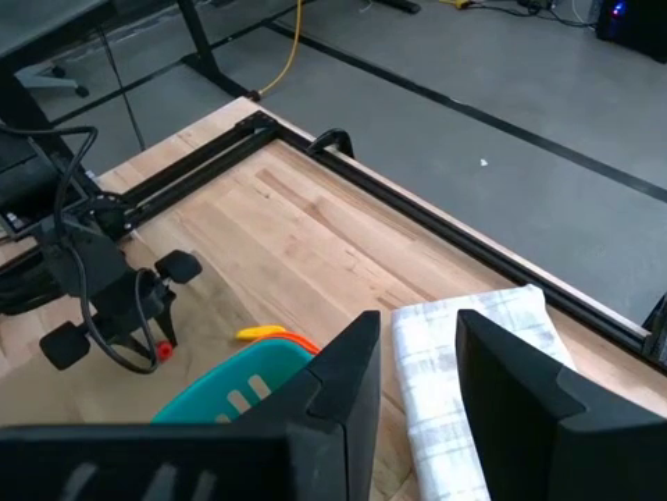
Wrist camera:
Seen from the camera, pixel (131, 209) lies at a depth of 0.81 m.
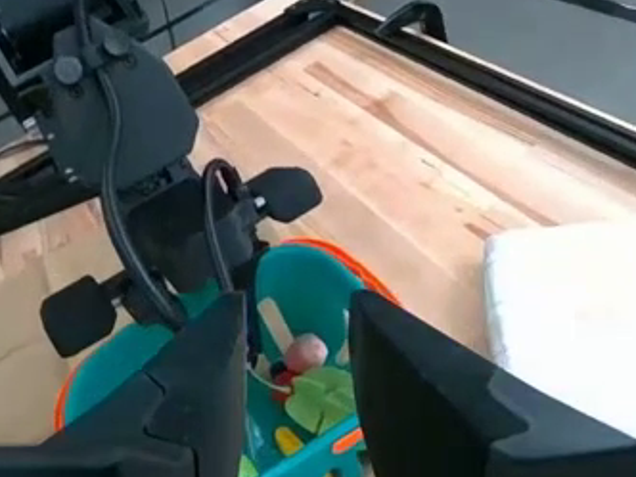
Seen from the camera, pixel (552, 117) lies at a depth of 0.62 m.
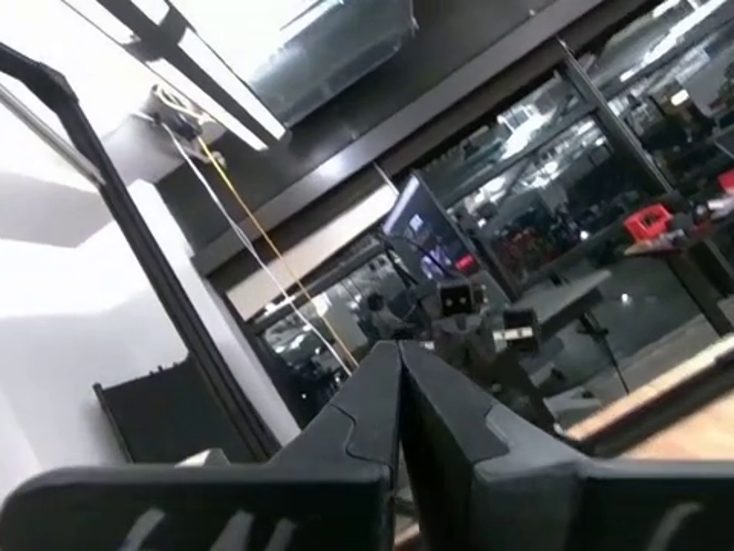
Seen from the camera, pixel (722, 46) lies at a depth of 3.87 m.
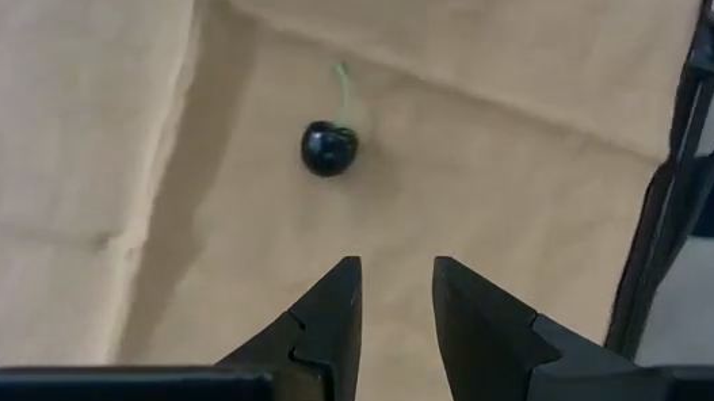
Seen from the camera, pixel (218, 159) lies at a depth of 0.20 m.
